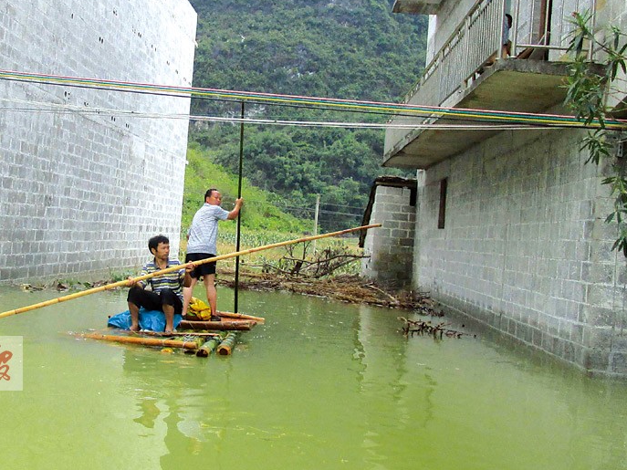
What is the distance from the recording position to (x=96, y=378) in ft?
18.6

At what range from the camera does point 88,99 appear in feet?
46.4

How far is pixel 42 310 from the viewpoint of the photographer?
922cm

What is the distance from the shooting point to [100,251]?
15.7 meters

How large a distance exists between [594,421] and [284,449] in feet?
8.69

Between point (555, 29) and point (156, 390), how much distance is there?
634 centimetres

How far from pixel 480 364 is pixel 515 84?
3039mm

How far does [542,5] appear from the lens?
9563 mm

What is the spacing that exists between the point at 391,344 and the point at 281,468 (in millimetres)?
5005

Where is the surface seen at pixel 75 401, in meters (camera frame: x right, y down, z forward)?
(-1.61, 1.12, 4.97)

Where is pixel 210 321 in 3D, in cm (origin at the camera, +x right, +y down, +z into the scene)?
(-117, 98, 838)

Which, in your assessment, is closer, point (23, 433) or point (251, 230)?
point (23, 433)

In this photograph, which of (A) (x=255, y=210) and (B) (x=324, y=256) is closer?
(B) (x=324, y=256)

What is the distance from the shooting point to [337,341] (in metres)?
8.78

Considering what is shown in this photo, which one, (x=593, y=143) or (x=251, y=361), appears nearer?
(x=593, y=143)

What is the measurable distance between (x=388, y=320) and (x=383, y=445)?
6.96 meters

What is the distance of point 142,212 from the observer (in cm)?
1841

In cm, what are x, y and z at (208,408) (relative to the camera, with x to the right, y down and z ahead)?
(-72, 118, 506)

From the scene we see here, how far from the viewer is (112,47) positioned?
15180 mm

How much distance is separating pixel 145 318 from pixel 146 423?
132 inches

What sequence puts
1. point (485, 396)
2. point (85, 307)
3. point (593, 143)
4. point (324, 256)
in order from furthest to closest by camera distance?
point (324, 256)
point (85, 307)
point (485, 396)
point (593, 143)

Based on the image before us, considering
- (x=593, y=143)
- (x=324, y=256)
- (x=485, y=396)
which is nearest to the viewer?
(x=593, y=143)

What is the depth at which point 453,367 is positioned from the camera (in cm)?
762
